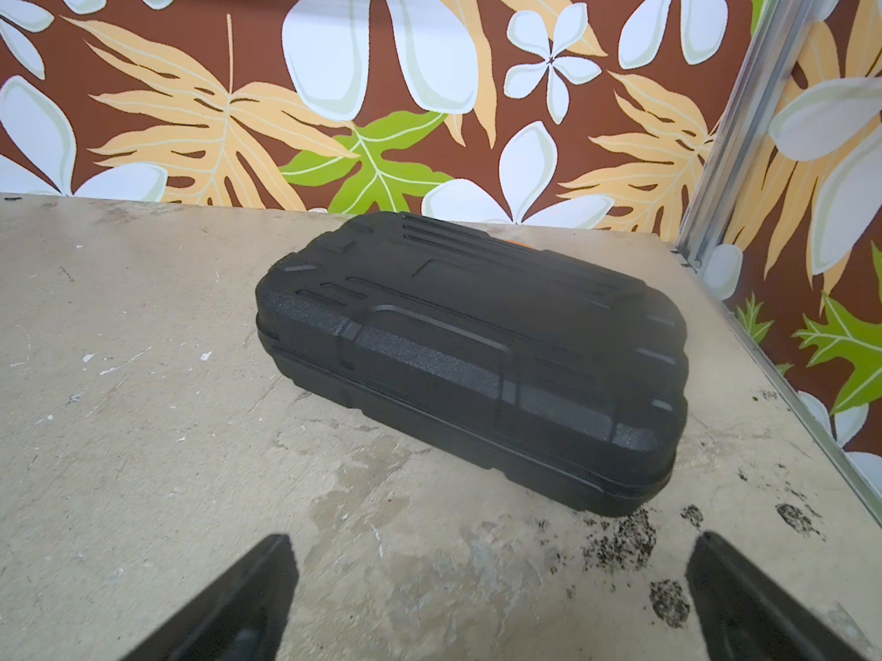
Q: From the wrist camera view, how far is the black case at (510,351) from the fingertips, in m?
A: 0.115 m
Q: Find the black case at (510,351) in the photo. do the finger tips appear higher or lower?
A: lower
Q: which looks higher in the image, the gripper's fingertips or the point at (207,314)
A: the point at (207,314)
